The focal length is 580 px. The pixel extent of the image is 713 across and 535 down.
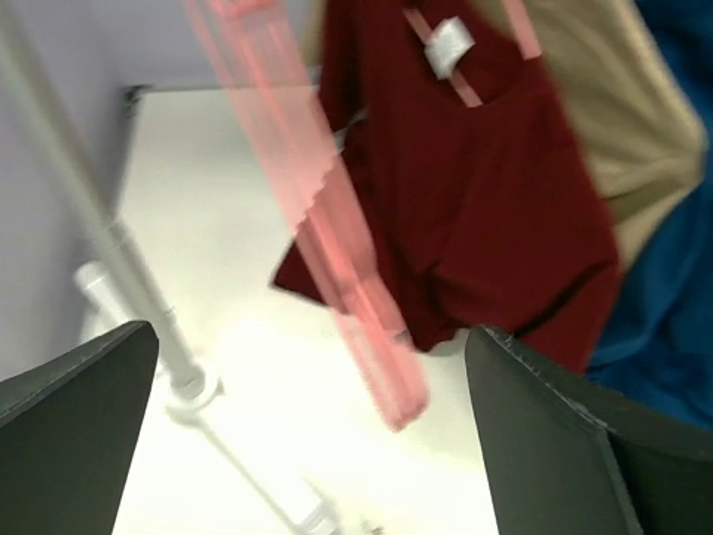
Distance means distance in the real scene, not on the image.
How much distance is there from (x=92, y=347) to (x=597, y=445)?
0.10m

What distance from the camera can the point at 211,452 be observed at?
529 millimetres

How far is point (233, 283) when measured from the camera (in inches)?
24.69

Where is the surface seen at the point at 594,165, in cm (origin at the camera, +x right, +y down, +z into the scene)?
(16.3, -7.0, 40.5)

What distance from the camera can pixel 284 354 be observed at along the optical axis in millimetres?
582

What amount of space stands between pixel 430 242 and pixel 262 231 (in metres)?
0.22

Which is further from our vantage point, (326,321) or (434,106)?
(326,321)

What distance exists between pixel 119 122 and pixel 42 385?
2.445 feet

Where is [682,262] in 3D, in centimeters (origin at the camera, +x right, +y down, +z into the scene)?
(24.0, -0.4, 43.6)

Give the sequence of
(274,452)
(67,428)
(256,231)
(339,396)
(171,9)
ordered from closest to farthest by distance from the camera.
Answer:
(67,428)
(274,452)
(339,396)
(256,231)
(171,9)

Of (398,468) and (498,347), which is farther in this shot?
(398,468)

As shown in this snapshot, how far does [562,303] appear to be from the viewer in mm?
370

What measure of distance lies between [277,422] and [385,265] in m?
0.20

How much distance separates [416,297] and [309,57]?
35.1 centimetres

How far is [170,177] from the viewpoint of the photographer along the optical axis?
0.71 meters

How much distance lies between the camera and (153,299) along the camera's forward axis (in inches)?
15.62

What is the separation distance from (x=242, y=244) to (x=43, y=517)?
1.874ft

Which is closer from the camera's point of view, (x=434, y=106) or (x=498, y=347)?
(x=498, y=347)

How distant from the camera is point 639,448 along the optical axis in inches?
2.72

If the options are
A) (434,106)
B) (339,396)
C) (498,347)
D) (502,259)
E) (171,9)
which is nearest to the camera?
(498,347)

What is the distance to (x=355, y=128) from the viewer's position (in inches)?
27.95

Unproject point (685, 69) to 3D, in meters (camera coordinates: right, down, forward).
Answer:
(0.220, -0.133, 0.396)

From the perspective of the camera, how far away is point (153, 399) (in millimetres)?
557
